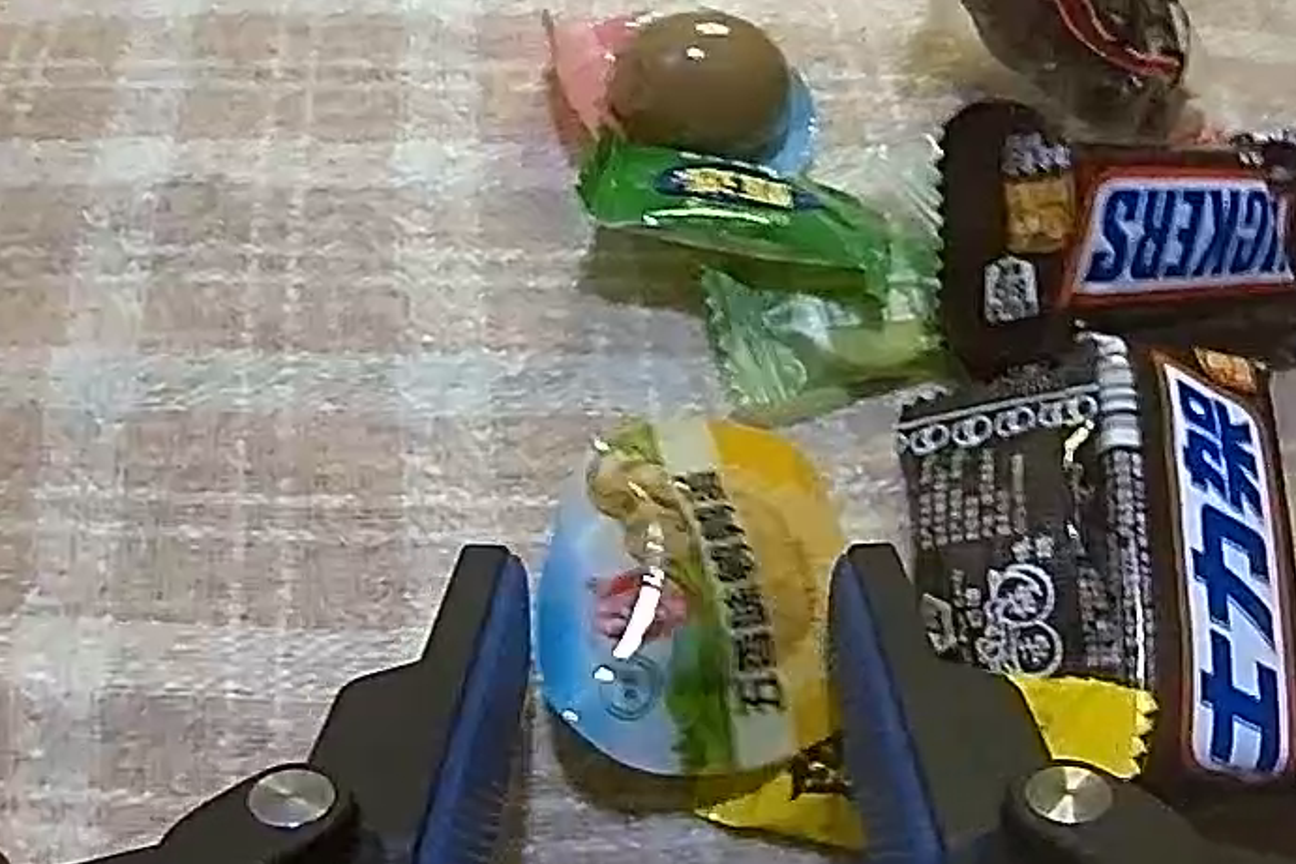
<question>Does the brown egg-shaped snack span more than 6cm in width? Return a boolean.</question>
<answer>false</answer>
<question>In the photo, compared with the green candy packet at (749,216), is the brown egg-shaped snack down or up?</question>
<answer>up</answer>
